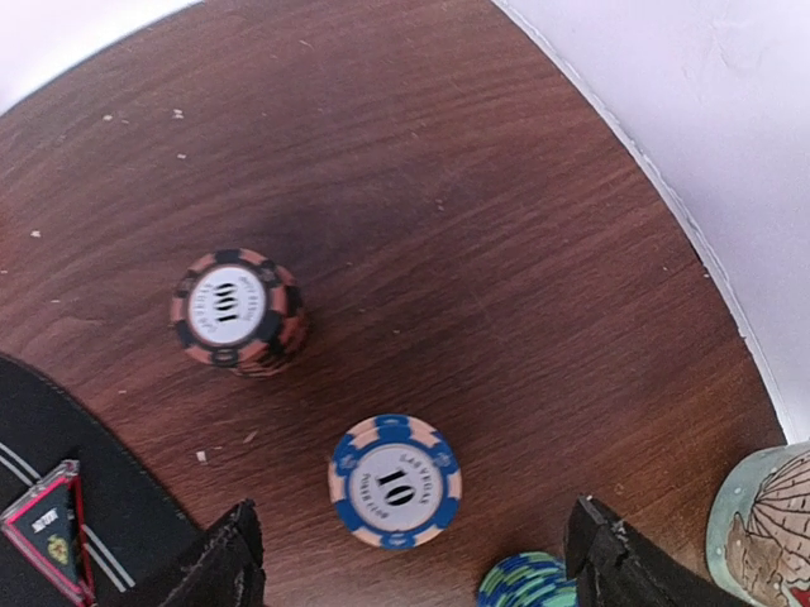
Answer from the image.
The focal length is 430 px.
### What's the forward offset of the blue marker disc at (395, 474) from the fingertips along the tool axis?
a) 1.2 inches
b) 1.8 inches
a

